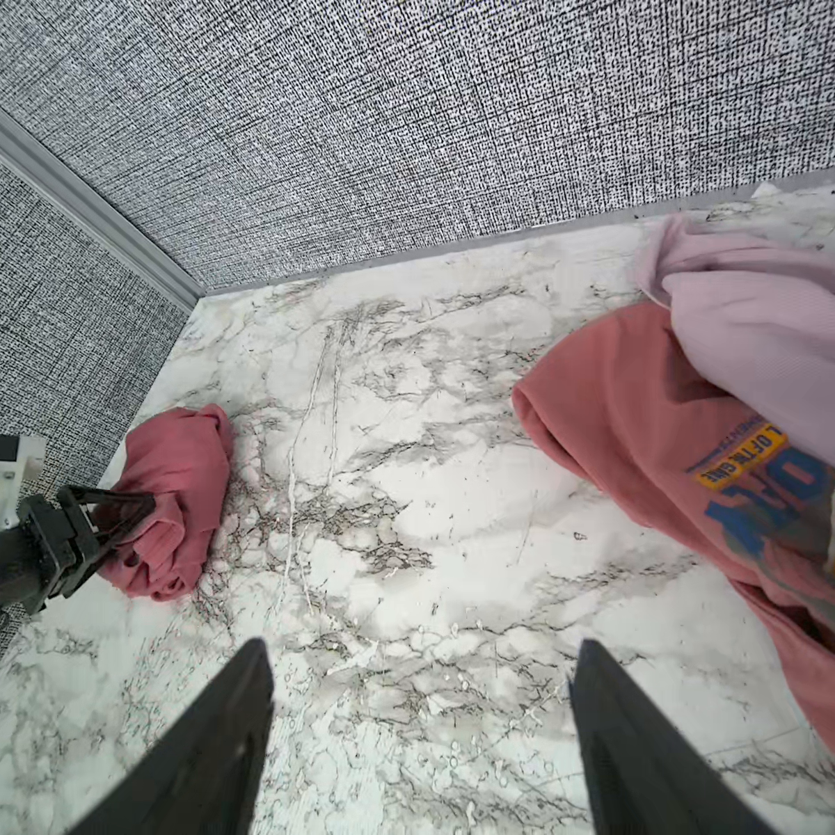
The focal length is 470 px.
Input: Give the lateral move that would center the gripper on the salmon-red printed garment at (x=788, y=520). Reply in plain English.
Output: 166 millimetres to the right to line up with the salmon-red printed garment at (x=788, y=520).
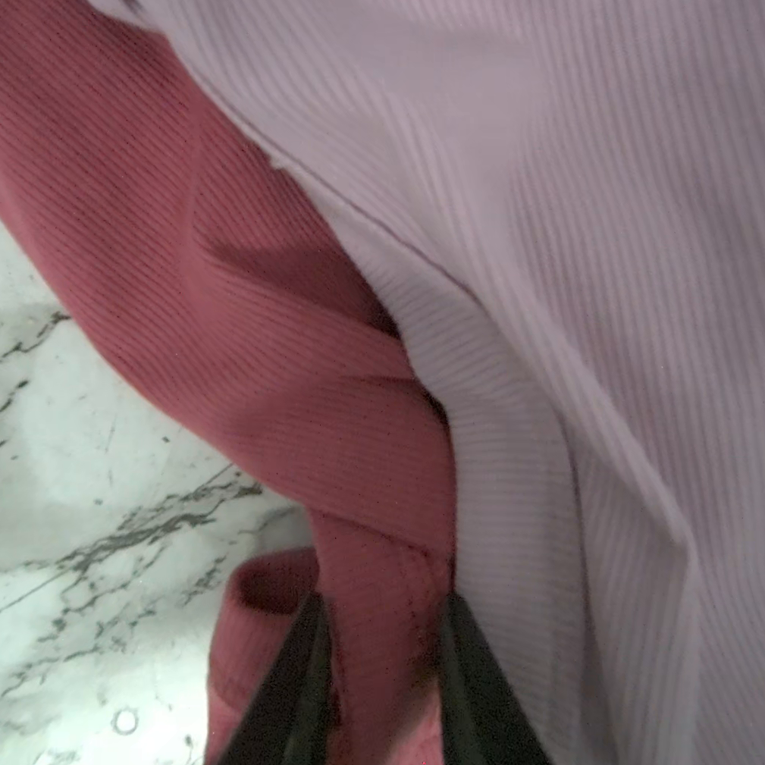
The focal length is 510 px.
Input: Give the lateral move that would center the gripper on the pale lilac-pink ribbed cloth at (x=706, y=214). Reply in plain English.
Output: 48 millimetres to the right to line up with the pale lilac-pink ribbed cloth at (x=706, y=214).
